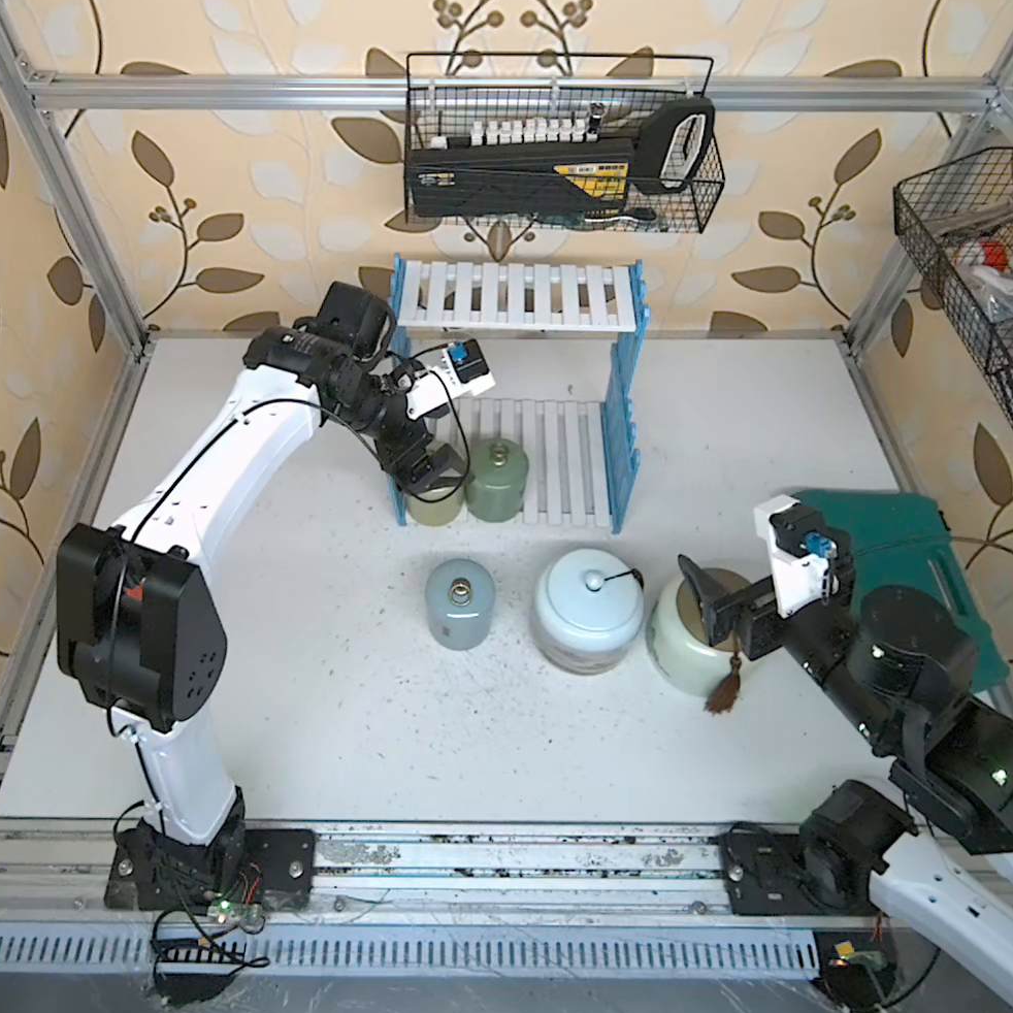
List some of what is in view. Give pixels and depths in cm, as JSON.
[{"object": "white painted porcelain jar", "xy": [587, 603], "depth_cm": 82.2}]
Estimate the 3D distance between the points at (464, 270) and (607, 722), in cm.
54.8
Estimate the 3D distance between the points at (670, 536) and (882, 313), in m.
0.545
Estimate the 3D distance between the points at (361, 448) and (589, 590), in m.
0.358
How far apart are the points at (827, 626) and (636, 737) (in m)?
0.332
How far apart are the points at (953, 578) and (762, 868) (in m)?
0.429
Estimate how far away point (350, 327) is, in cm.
68.3
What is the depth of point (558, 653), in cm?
83.3
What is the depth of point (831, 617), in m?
0.597
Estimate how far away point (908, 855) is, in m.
0.631
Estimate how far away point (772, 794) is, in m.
0.809
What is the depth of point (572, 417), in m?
1.105
